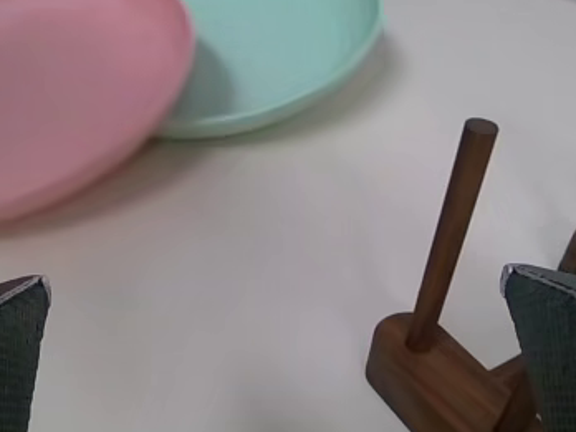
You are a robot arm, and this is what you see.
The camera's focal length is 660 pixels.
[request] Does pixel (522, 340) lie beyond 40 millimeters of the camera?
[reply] yes
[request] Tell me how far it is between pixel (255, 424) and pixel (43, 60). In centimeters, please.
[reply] about 23 centimeters
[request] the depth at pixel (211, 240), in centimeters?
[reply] about 26 centimeters
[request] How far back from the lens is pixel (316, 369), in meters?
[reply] about 0.22 meters
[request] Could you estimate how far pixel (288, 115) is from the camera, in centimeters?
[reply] about 32 centimeters
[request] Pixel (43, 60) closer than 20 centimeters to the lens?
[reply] no
